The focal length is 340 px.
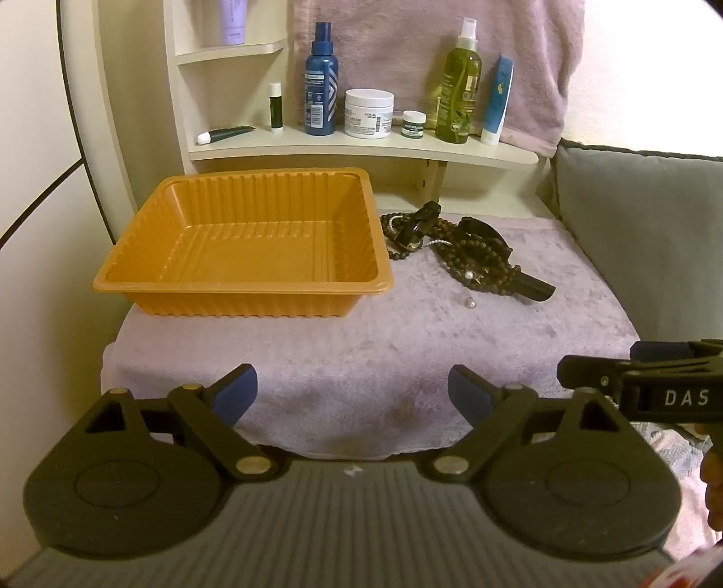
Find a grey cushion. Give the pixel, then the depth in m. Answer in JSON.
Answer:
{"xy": [641, 226], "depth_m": 0.318}

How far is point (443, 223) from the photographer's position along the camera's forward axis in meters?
0.412

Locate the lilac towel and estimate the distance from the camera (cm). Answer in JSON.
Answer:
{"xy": [361, 353], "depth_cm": 28.9}

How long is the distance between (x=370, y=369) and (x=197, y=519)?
0.241 metres

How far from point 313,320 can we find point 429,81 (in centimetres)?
35.6

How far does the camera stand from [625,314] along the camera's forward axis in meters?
0.343

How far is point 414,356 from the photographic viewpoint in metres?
0.290

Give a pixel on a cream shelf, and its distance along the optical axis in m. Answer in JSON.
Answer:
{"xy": [361, 149], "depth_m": 0.391}

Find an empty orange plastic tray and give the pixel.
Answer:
[149, 280]

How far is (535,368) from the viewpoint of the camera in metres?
0.287

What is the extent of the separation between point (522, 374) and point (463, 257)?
149 millimetres

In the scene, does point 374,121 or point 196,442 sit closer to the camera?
point 196,442

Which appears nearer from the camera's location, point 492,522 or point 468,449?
point 492,522

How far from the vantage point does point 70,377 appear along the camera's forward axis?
36.4 centimetres

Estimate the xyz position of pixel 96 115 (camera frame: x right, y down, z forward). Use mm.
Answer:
(-382, -254, 337)

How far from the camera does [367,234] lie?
0.320 m

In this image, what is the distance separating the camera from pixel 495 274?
348 mm

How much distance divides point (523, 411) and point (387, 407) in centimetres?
22.0

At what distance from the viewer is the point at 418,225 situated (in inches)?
15.20

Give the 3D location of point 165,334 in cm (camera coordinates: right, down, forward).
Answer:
(-18.1, 4.5, 28.4)

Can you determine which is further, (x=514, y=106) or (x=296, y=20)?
(x=514, y=106)
